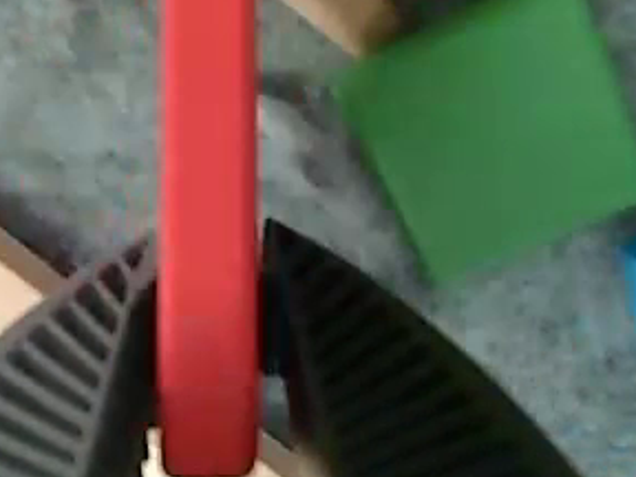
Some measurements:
In this image, is the green square at (493,126) narrower than 0.02 meters? Write 1 for yes and 0 for no.
0
Tell me the distance from the viewpoint to the green square at (493,126). Tell me briefly.
Close to 0.137 meters.
